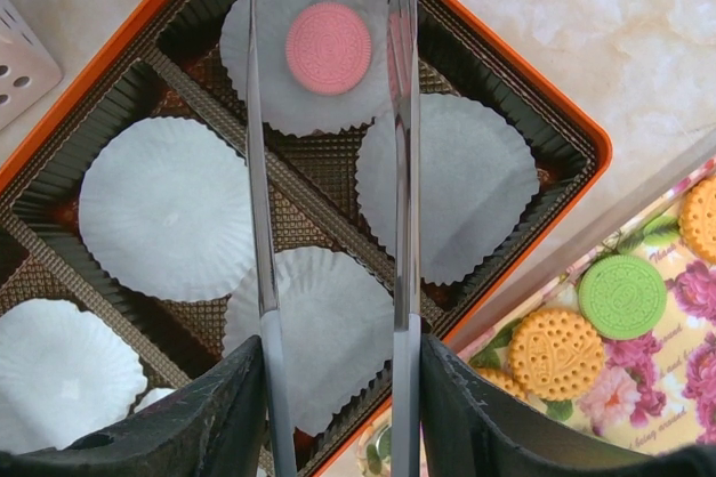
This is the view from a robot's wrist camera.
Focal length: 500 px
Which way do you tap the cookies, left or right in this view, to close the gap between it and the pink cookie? left
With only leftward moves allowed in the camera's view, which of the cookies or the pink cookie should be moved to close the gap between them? the cookies
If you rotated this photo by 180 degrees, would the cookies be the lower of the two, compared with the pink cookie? no
